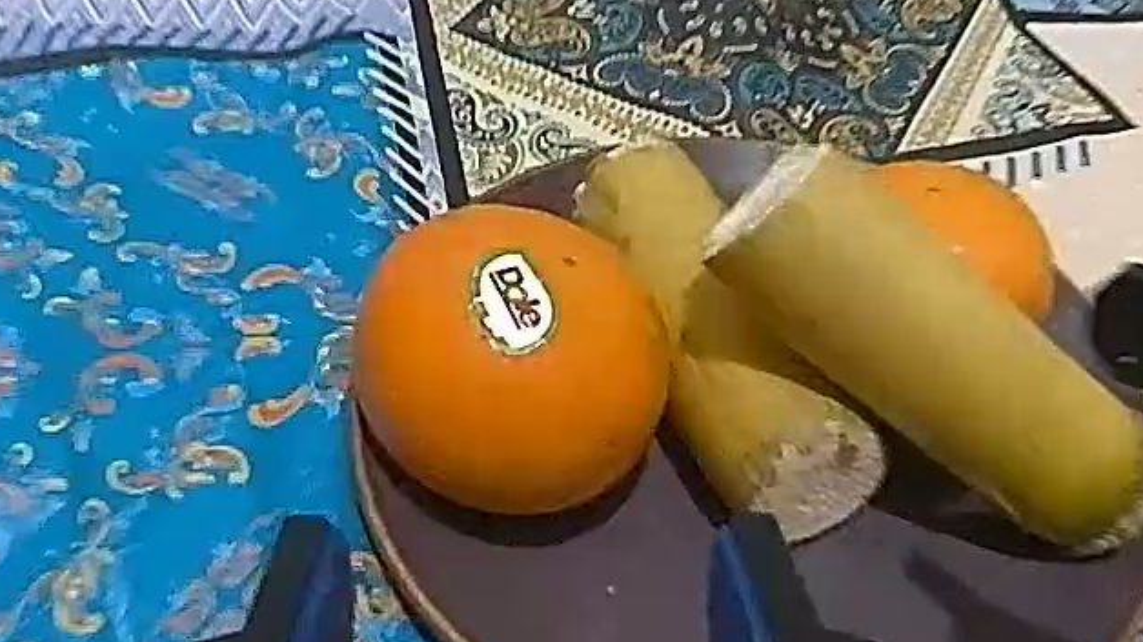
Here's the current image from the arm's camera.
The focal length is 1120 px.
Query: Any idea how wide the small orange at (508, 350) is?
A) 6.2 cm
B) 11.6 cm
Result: A
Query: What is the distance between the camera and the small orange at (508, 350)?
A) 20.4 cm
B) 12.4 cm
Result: A
